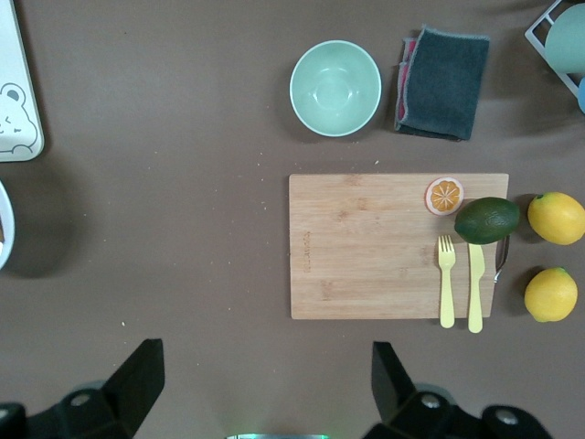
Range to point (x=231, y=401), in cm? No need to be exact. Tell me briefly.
Maybe 64 cm.
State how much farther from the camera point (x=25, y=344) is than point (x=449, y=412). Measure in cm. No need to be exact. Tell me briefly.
My estimate is 52 cm.
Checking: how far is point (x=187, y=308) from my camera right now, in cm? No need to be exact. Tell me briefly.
I'd say 60 cm.
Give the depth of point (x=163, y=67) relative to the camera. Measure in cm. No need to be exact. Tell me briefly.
About 51 cm from the camera.
